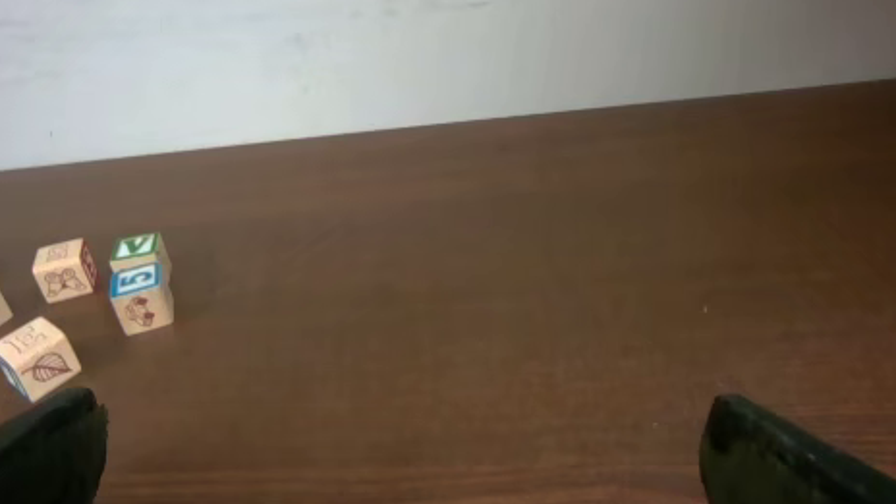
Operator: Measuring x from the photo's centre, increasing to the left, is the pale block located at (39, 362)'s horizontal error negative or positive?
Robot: positive
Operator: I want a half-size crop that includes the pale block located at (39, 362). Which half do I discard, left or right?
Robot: right
